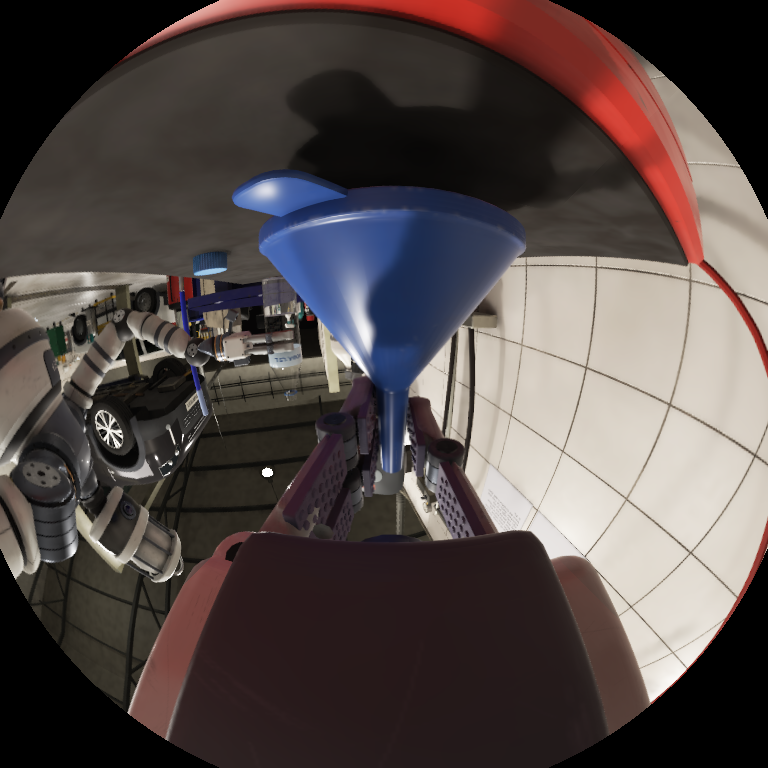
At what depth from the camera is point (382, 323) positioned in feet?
0.268

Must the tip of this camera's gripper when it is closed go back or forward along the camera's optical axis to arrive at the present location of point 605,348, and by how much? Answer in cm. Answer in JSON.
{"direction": "forward", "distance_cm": 20.6}

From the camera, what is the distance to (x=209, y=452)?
663.0 cm

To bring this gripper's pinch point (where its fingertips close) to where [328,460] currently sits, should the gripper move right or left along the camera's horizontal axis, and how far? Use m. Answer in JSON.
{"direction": "left", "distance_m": 0.021}

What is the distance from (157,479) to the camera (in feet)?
6.103

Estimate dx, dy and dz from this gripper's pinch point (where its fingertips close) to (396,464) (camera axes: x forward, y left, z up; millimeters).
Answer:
(6, -2, -23)

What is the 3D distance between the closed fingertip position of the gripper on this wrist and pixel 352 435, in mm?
44

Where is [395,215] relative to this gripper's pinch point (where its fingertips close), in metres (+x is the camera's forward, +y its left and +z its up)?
(-0.081, 0.002, 0.062)

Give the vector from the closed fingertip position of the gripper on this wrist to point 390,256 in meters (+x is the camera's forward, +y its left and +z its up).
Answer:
(-0.070, 0.003, 0.056)

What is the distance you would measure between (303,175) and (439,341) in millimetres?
75

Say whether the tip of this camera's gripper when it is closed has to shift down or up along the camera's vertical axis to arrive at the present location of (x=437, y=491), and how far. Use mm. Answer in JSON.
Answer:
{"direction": "down", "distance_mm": 20}

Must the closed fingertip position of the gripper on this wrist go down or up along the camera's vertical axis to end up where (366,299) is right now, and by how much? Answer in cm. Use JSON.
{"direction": "up", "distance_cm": 4.8}

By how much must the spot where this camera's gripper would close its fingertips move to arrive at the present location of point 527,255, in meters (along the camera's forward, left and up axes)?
(0.106, -0.165, 0.174)

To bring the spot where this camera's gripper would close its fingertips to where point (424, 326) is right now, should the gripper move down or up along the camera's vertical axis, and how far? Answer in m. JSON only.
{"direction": "up", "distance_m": 0.042}

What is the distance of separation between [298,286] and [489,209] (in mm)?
68

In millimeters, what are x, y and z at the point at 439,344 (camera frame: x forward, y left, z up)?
(99, -22, 16)

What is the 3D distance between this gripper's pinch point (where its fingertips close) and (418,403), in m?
0.018

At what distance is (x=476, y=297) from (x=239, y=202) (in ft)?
0.261

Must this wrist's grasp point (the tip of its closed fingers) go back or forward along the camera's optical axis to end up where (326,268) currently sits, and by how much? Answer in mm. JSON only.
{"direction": "back", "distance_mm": 64}

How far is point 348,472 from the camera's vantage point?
101 millimetres
